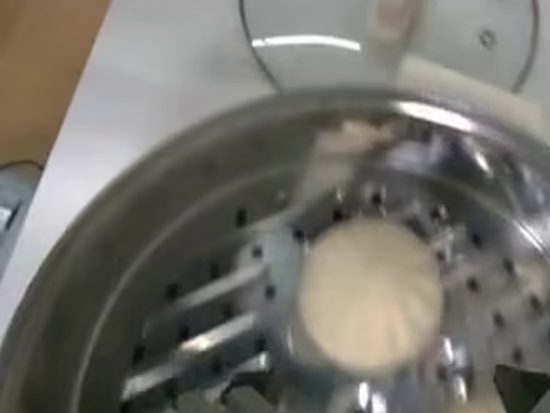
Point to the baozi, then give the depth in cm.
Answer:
[368,291], 25.6 cm

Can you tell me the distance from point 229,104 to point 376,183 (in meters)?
0.225

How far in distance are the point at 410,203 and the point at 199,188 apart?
0.384 feet

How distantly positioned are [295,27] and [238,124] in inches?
11.69

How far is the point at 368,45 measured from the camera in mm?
512

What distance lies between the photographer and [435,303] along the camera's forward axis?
26.1cm

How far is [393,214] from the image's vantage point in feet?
1.017

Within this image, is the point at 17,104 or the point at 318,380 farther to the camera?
the point at 17,104

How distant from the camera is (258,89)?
50.6 centimetres

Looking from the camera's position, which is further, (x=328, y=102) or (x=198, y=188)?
(x=198, y=188)

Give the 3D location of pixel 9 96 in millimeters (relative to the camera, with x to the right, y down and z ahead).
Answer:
(-527, -219, 1223)

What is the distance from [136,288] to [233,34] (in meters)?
0.298

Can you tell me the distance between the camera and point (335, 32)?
51.8 cm

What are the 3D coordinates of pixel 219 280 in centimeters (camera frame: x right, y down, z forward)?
(-2.9, 4.1, 30.9)

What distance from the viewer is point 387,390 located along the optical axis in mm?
281

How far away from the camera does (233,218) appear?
0.317 meters

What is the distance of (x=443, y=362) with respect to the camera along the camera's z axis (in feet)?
0.925
